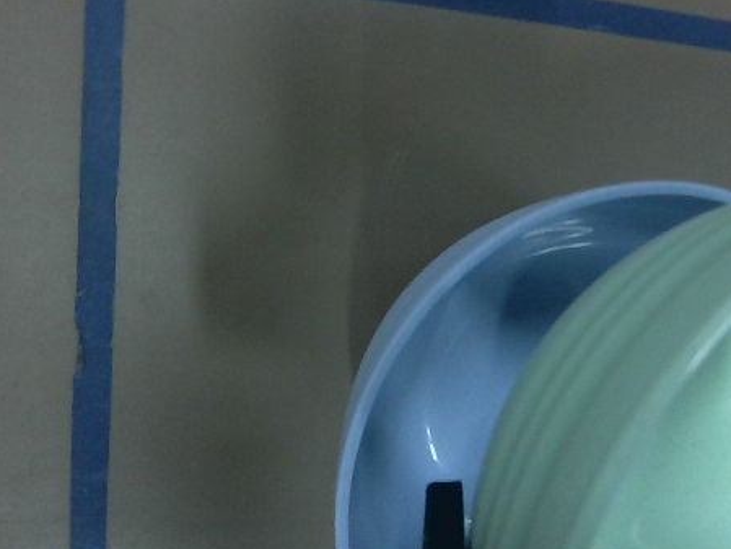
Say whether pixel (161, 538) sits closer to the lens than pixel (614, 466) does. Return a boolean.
false
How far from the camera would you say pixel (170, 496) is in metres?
0.234
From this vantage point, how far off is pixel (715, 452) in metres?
0.163
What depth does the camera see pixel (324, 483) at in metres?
0.243
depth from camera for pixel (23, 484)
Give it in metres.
0.225
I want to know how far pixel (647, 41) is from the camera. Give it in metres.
0.235
